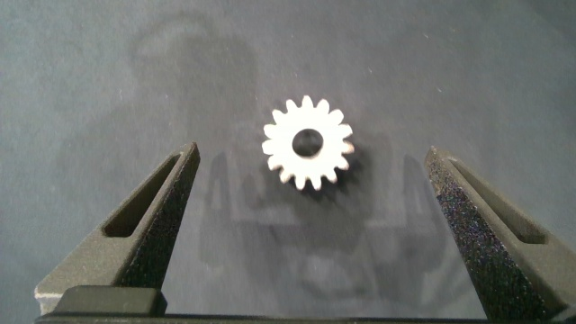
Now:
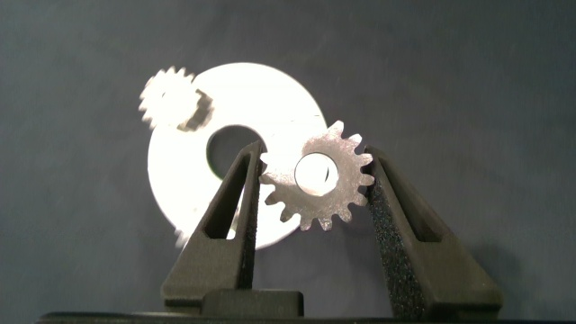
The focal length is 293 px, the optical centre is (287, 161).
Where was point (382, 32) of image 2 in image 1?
out of view
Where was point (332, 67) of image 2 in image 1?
out of view
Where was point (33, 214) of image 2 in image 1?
out of view
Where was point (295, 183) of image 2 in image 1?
moved
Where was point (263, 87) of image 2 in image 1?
out of view
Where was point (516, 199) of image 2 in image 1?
out of view
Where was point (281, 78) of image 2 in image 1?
out of view
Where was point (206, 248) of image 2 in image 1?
on the gripper
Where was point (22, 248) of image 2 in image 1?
out of view
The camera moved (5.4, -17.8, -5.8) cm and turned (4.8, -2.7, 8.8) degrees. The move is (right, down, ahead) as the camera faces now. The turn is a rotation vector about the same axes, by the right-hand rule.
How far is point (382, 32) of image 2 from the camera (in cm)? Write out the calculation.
Same point in image 1: out of view, so can't triangulate
Depth by eye ≈ 23.2 cm
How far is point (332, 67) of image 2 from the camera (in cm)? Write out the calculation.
Same point in image 1: out of view, so can't triangulate
Depth by eye ≈ 23.2 cm
